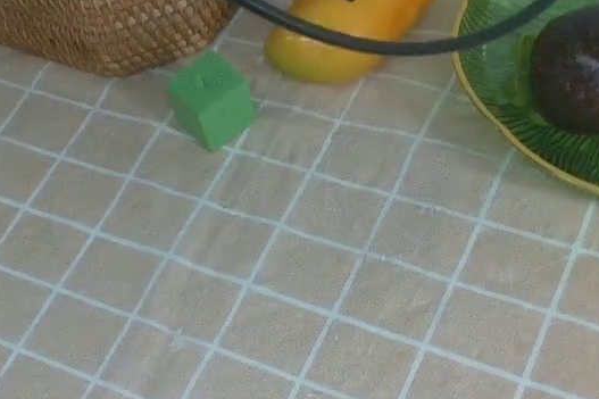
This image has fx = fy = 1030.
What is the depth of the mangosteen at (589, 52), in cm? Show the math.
Real span: about 6.2 cm
Opposite edges: (589, 7), (589, 134)
Apparent span = 134 - 7 = 127 px
Distance = focal length * real span / apparent span = 1030 * 6.2 / 127 = 50.3 cm
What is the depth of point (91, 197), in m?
0.58
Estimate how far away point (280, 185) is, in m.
0.57
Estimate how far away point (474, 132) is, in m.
0.56
